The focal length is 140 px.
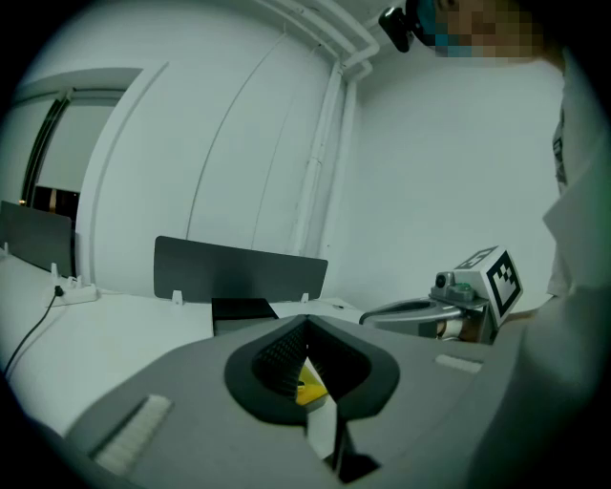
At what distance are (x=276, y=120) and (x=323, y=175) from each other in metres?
0.434

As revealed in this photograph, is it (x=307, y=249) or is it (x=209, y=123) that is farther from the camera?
(x=307, y=249)

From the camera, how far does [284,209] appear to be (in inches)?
30.21

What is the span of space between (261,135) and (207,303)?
83.9 cm

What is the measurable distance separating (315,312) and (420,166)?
3.411 feet

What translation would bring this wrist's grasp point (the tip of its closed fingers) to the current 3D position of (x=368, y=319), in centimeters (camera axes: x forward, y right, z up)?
(2.6, 5.9, -2.7)

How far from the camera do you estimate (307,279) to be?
2.480 feet

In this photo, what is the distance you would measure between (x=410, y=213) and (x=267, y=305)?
34.22 inches

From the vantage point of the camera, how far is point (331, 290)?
3.333 feet

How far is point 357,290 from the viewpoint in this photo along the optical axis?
901 millimetres

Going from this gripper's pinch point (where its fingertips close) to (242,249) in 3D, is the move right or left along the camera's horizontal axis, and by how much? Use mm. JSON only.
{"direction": "left", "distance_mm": 257}

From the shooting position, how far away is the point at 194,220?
1.735ft

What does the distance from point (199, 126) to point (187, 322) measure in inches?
31.68

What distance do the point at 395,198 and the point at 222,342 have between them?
1.012m

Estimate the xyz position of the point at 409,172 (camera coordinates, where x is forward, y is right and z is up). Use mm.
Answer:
(736, 646, 448)

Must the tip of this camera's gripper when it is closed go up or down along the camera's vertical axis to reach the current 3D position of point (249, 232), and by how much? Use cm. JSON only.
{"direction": "up", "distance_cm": 10.9}

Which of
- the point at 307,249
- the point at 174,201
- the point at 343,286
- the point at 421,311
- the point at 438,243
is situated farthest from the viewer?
the point at 343,286

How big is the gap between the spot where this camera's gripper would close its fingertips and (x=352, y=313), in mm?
755

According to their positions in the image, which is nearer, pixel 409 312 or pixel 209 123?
pixel 409 312

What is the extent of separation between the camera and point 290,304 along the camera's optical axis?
0.709 m

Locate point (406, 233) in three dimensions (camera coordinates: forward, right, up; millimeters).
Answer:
(721, 569, 58)

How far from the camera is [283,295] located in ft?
2.257

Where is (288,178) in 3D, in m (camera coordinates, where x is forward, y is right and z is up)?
(0.752, -0.094, 0.363)

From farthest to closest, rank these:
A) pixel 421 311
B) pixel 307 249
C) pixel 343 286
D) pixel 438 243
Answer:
1. pixel 343 286
2. pixel 307 249
3. pixel 438 243
4. pixel 421 311

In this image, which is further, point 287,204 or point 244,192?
point 287,204

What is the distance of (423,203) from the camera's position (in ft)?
2.162

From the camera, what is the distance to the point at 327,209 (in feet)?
2.911
